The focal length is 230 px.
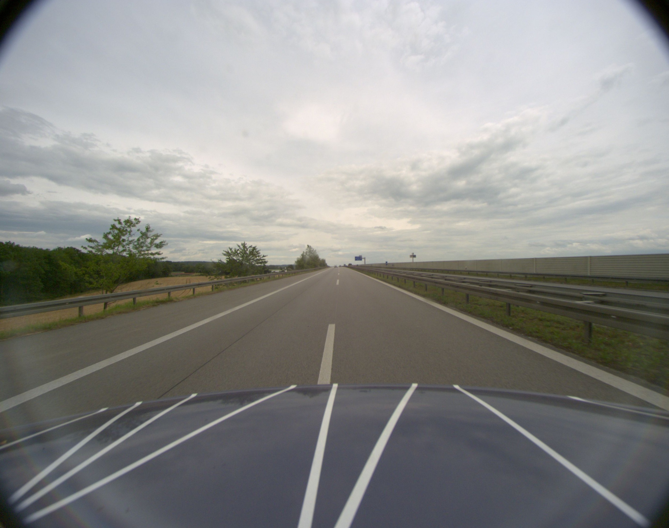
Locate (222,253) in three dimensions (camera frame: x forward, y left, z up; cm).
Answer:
(2860, 1376, 163)

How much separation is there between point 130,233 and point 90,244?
10.6 ft

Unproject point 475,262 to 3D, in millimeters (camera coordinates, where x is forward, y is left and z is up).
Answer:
(34530, -20484, 633)

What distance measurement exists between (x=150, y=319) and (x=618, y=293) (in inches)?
885

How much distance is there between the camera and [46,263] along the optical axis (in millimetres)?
69255

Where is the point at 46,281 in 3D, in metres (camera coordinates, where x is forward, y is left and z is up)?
(72.00, 88.54, -4.62)

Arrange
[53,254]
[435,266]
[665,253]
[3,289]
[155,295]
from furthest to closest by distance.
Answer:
[53,254] → [3,289] → [435,266] → [665,253] → [155,295]

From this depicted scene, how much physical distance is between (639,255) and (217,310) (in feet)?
86.2

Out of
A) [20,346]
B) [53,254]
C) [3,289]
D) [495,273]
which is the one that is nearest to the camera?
[20,346]

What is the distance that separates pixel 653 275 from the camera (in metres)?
15.2

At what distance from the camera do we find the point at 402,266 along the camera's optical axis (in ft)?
215

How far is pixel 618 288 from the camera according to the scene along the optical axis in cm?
1559

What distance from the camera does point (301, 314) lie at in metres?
8.01

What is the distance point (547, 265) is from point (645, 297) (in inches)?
520

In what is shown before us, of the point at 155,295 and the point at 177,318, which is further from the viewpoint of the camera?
the point at 155,295

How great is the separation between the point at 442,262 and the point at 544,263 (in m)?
21.5

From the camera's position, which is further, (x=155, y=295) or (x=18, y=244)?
(x=18, y=244)

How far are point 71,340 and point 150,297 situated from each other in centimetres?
475

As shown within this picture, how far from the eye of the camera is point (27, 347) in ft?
17.9

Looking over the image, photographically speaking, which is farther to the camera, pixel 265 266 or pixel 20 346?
pixel 265 266

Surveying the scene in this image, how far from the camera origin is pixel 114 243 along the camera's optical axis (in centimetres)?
1305

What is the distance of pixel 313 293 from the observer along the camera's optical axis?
1384 cm

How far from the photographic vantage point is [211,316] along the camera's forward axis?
8.19 m
